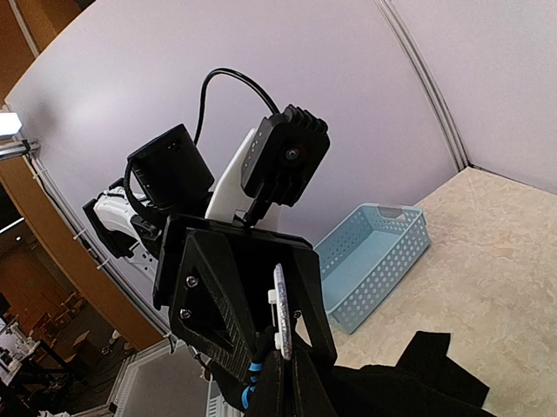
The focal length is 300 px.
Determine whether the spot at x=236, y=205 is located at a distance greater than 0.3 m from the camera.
No.
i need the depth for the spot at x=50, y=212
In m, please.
Roughly 1.23 m.
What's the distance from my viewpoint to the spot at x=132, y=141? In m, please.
Roughly 0.66 m.
